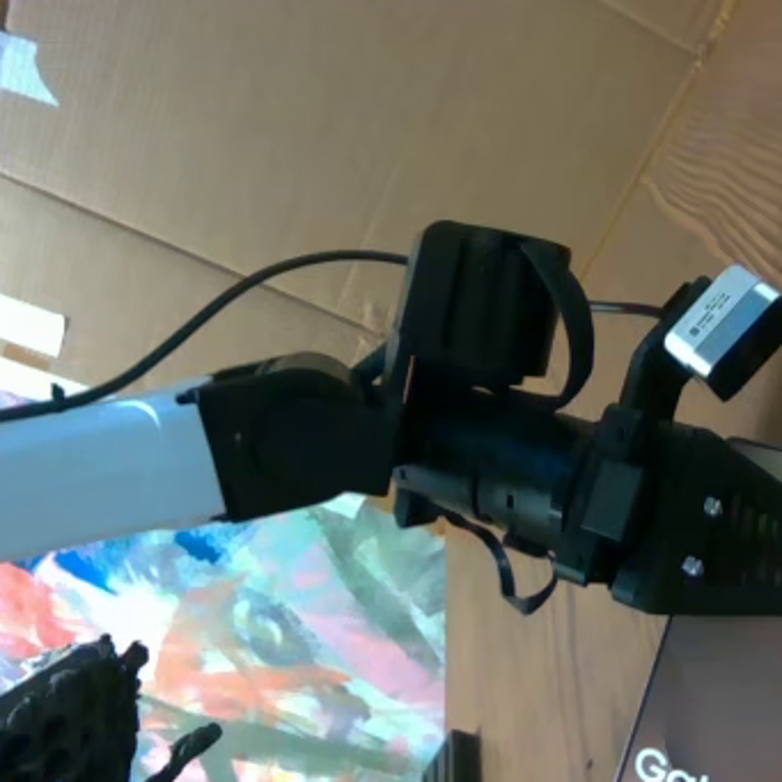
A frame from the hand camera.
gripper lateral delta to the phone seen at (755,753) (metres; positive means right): 0.100
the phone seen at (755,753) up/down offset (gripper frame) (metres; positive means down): 0.153
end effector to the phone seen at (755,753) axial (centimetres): 12.1
